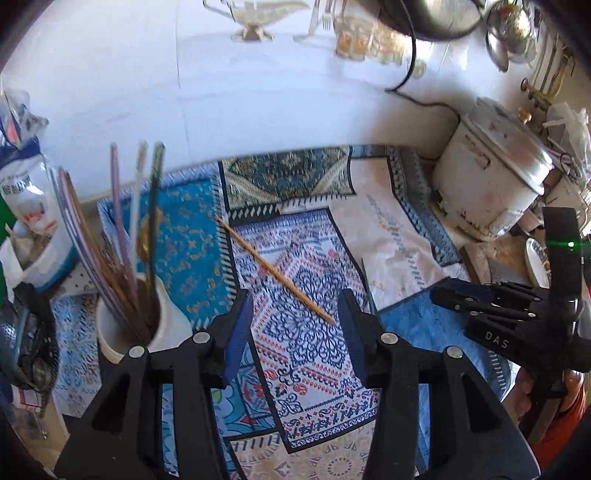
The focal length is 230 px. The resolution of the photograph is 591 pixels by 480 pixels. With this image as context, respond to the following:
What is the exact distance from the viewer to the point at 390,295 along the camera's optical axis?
31.0 centimetres

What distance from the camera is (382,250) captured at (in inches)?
13.91

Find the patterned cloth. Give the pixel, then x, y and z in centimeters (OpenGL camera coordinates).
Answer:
(306, 354), at (1.2, -14.1, -24.9)

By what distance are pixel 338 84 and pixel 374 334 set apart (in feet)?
1.15

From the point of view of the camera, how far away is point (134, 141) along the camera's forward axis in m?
0.26

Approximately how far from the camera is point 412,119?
1.237 ft

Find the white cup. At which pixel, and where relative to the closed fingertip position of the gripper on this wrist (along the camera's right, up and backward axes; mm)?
(147, 325), offset (-153, -56, -54)

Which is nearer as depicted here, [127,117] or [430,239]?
[127,117]

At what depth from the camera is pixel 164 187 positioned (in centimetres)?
32.8

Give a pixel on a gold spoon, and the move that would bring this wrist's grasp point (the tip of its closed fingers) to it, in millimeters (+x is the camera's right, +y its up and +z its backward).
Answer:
[146,236], offset (-128, 36, -34)

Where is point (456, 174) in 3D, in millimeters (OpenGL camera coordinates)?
(332, 132, -371)

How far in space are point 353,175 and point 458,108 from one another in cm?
32.5

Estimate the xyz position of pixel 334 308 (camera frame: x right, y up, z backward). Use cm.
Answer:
(5.1, -9.4, -28.9)

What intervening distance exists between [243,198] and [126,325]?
272 millimetres

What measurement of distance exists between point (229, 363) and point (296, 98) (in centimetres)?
34.5

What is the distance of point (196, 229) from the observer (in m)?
0.33

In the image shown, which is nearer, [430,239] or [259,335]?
[259,335]

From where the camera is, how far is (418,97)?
0.33m

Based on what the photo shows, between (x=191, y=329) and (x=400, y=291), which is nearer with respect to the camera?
(x=191, y=329)

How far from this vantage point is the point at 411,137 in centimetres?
41.8

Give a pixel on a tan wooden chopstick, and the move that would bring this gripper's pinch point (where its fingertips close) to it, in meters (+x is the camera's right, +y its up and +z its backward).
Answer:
(275,271), offset (-0.028, -0.011, -0.173)
